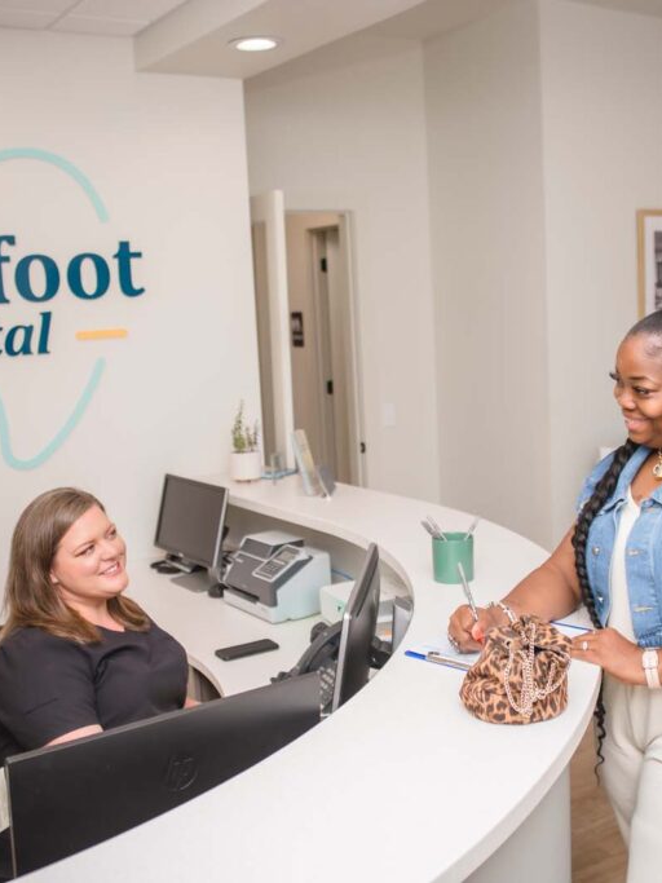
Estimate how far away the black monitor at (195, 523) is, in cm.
386.2
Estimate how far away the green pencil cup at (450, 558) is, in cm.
257.0
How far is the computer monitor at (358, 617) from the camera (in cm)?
202.5
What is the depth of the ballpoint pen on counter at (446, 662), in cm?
194.9
